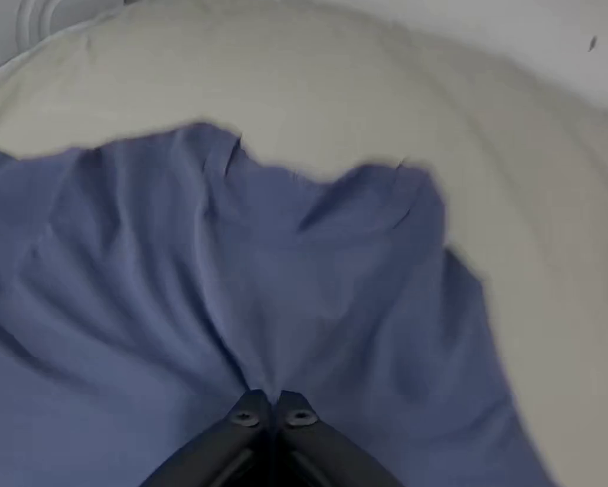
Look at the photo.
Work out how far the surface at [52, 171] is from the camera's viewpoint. The surface at [52, 171] sits about 217 mm away.
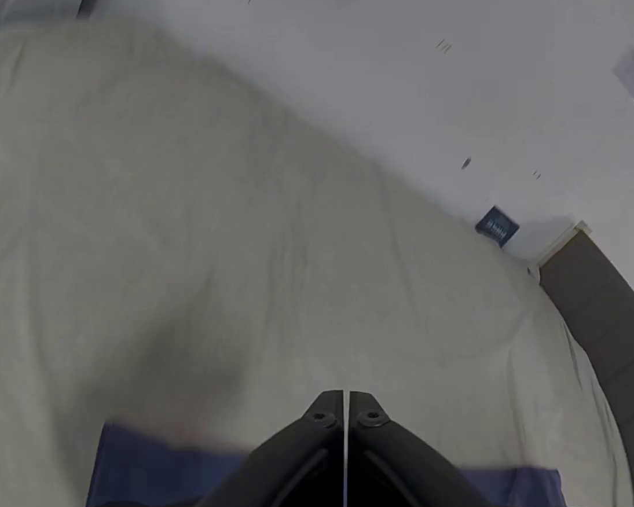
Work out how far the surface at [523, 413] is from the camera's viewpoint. The surface at [523, 413] sits about 497 mm away.
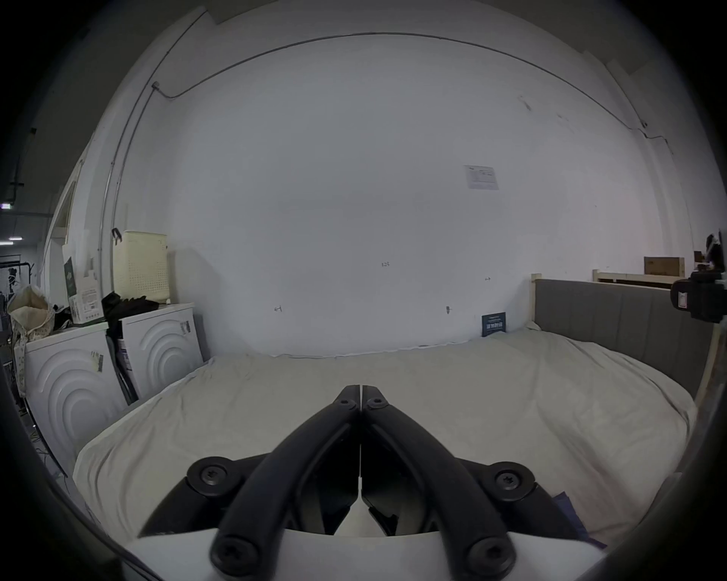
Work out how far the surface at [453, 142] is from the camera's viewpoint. The surface at [453, 142] sits about 1085 mm away.
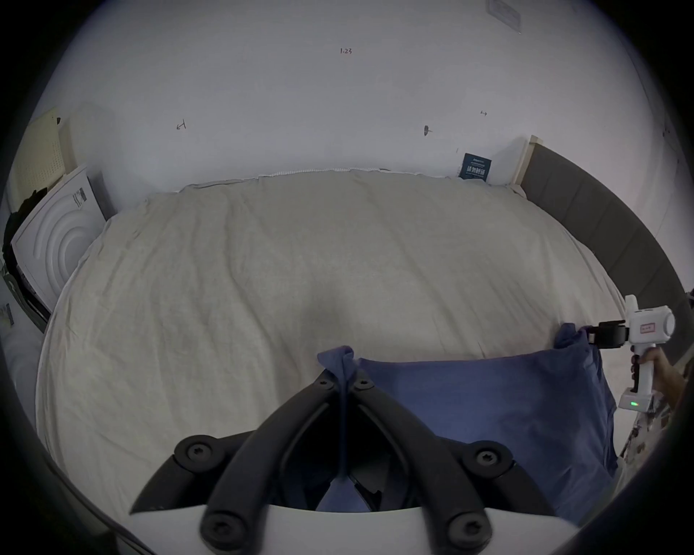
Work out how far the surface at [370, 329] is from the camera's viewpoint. The surface at [370, 329] sits about 258 mm away.
